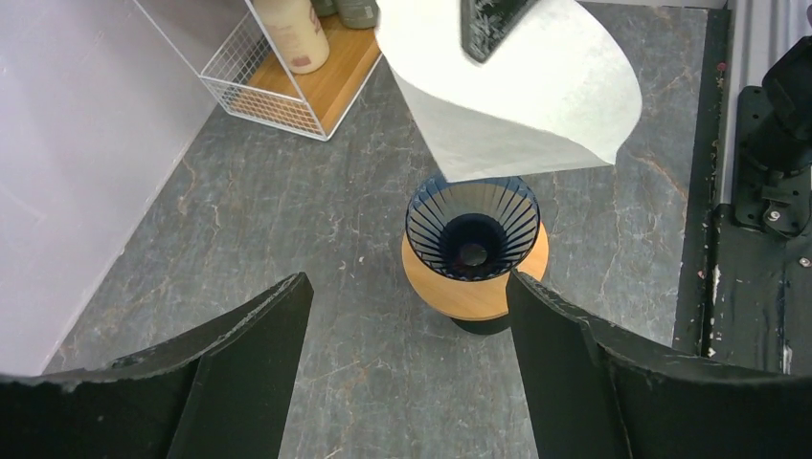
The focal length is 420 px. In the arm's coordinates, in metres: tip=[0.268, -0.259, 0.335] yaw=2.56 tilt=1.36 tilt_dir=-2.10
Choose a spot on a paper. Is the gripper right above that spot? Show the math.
Paper: at (542, 76)
Going straight down, the gripper lands at: (475, 387)
Offset right in the image ≈ 0.061 m
Offset up in the image ≈ 0.094 m
Image right, in the arm's axes = (cos(yaw), sin(yaw)) = (cos(2.56), sin(2.56)) = (-0.836, 0.549)
Image up, in the arm's axes = (-sin(yaw), cos(yaw)) = (-0.549, -0.836)
Move = offset right · image right + offset up · image up = 0.061 · (-0.836, 0.549) + 0.094 · (-0.549, -0.836) = (-0.103, -0.045) m
Goal = tip + move = (0.268, -0.259) + (-0.103, -0.045) = (0.165, -0.304) m
Length of the move = √((-0.103)² + (-0.045)²) = 0.112 m
Lined up (within 0.02 m)? 0.112 ≥ 0.02, so no
